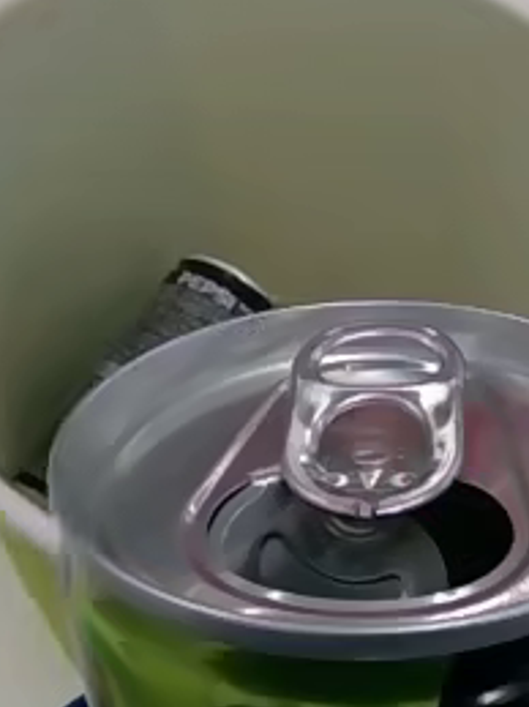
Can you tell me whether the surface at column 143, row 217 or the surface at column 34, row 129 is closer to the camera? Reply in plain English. The surface at column 34, row 129 is closer.
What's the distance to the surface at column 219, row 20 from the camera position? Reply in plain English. It's about 32 centimetres away.
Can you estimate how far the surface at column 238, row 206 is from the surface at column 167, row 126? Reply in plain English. I get 5 centimetres.
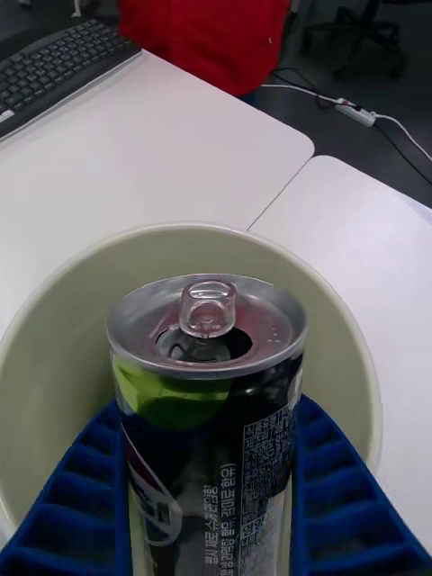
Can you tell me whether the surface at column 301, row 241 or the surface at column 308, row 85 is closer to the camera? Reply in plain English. The surface at column 301, row 241 is closer.
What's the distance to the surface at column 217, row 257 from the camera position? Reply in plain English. It's about 25 centimetres away.
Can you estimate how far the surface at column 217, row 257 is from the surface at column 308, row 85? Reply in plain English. I get 223 centimetres.
